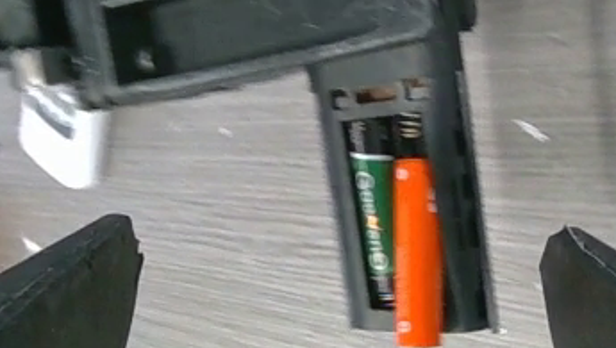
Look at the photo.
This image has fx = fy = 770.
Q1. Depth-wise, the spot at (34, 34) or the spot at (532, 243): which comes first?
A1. spot at (34, 34)

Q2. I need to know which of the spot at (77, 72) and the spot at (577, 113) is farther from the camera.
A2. spot at (577, 113)

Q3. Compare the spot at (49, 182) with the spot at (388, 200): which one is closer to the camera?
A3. spot at (388, 200)

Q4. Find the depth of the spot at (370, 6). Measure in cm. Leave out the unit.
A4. 16.6

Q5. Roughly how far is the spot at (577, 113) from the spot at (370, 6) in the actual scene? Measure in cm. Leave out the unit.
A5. 9.2

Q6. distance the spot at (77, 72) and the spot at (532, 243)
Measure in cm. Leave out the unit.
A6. 14.6

